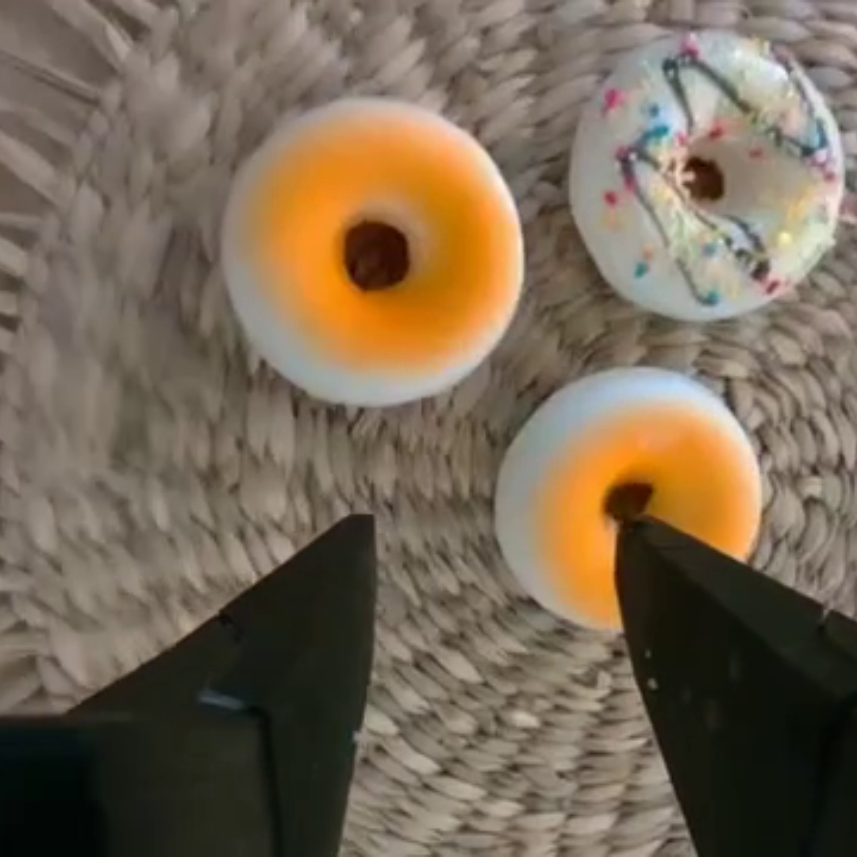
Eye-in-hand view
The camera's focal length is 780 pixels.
If the small white-iced donut located at (705, 155) were shoved sideways into the small pale donut located at (372, 229), which side of the small white-iced donut located at (705, 155) would take the hit, left or right, as the camera sees it?
a) left b) right
a
Leave the leftmost of the two items and take the other. Which one gets taken, the small pale donut located at (372, 229) or the small white-iced donut located at (705, 155)?
a) the small pale donut b) the small white-iced donut
b
